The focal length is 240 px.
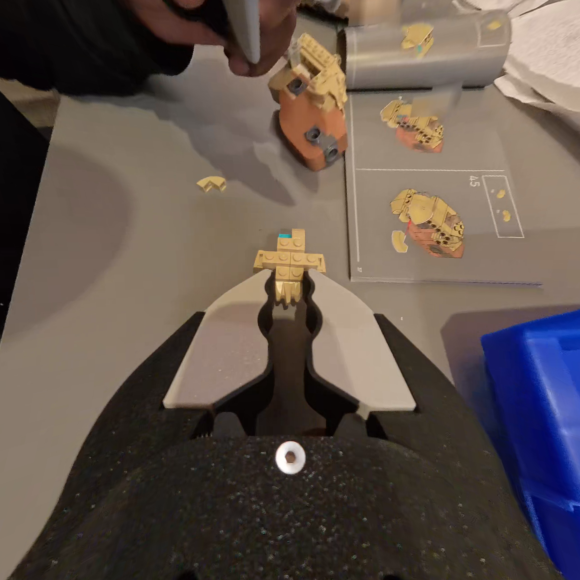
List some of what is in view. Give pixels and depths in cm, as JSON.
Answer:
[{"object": "small tan brick assembly", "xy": [290, 260], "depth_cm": 13.7}, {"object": "larger tan-and-brown brick model", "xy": [314, 110], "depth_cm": 19.0}, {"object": "blue bin", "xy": [539, 408], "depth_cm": 9.8}, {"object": "open instruction booklet", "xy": [439, 188], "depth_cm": 18.7}]

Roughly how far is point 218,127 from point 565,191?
286mm

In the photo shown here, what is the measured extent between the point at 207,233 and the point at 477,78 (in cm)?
26.0

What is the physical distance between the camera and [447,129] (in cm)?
20.5

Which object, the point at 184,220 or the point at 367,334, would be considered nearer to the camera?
the point at 367,334

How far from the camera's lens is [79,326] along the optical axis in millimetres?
164

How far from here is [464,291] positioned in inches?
6.42

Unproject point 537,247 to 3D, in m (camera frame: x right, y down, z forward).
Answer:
(0.173, -0.030, 0.171)

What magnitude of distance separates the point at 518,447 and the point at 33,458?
25.2 cm

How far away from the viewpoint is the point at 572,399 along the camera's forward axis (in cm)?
9.5

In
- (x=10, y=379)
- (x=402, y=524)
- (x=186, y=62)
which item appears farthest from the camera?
(x=186, y=62)

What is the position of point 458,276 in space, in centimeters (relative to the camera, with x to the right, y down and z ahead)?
(11.4, -0.9, 16.4)

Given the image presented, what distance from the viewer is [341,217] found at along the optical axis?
0.19 meters

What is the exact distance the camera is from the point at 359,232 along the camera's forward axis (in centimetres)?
17.7

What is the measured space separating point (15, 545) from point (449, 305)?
27.9 cm

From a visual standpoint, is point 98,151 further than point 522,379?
Yes

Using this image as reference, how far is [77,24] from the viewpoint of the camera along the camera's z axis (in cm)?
17.4

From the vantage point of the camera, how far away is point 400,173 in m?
0.19
